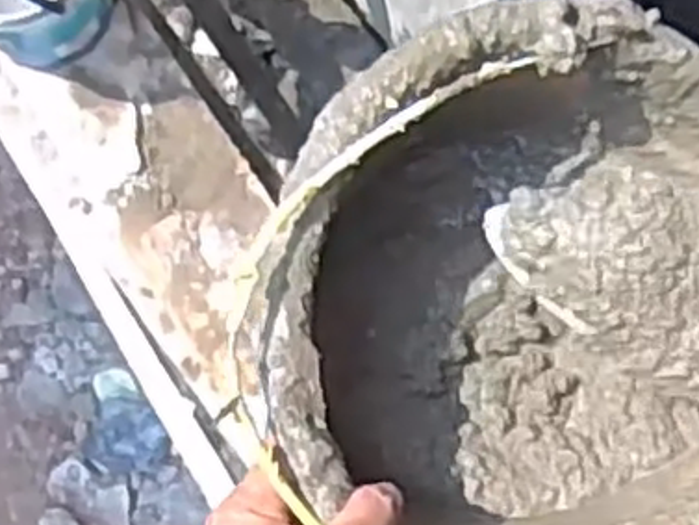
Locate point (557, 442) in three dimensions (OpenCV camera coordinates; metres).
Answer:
(0.109, 0.095, 0.646)

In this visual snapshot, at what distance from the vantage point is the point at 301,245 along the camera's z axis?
53.5 centimetres

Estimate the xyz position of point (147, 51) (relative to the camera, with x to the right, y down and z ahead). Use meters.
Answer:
(-0.237, -0.247, 1.417)

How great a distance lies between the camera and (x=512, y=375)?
2.171 feet

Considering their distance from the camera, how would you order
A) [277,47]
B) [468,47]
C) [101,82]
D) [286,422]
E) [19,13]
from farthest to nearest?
[277,47] > [101,82] > [19,13] > [468,47] > [286,422]

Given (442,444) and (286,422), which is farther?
(442,444)

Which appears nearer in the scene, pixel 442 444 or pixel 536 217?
pixel 536 217

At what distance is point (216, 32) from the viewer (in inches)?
74.60

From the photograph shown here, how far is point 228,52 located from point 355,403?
1.33 m

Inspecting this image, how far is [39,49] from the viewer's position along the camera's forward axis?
136.8cm

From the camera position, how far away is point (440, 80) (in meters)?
0.57

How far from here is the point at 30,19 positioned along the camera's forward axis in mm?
1296

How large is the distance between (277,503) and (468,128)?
0.28m

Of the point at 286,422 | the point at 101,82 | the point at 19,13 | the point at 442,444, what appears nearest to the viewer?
the point at 286,422

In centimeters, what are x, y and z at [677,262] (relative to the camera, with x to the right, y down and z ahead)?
(14.1, 0.0, 54.1)

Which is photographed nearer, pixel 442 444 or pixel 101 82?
pixel 442 444

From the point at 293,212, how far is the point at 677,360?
0.18m

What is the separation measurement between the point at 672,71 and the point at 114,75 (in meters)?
0.92

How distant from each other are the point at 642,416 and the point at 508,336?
8.0 cm

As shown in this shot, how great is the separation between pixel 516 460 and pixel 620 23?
0.23 metres

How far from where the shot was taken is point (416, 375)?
0.64 metres

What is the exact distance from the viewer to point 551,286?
0.56 metres

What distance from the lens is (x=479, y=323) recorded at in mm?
666
